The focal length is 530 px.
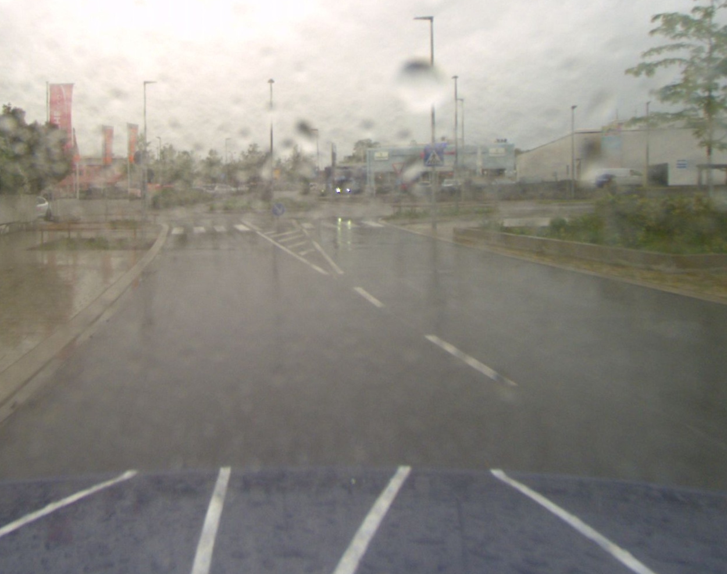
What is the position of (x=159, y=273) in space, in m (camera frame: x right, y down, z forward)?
(-4.55, -0.22, 11.08)

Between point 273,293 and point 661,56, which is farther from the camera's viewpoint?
point 661,56

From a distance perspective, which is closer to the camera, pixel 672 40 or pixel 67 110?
pixel 672 40

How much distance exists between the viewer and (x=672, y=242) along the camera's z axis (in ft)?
41.6

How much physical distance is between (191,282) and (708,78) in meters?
12.1

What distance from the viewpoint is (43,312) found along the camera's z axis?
6935mm

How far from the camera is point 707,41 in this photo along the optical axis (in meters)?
13.7

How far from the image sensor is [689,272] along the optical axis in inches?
402

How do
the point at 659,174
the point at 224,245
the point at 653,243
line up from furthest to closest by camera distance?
1. the point at 224,245
2. the point at 659,174
3. the point at 653,243

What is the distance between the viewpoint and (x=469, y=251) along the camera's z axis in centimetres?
1458

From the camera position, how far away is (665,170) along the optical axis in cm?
5460

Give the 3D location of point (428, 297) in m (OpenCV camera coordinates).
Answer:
(2.13, 0.32, 22.06)

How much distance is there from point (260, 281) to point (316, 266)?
1936mm

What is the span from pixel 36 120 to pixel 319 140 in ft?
134

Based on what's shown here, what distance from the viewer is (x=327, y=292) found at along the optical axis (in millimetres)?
8982

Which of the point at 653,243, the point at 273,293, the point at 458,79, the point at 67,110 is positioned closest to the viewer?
the point at 273,293

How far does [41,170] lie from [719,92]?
23.5m

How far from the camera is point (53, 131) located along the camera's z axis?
20828mm

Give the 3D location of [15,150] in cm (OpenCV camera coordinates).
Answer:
(-1606, -604, 2083)

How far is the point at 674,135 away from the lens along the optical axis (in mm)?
67269

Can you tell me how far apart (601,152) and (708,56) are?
195 feet

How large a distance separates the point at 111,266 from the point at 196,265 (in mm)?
2051
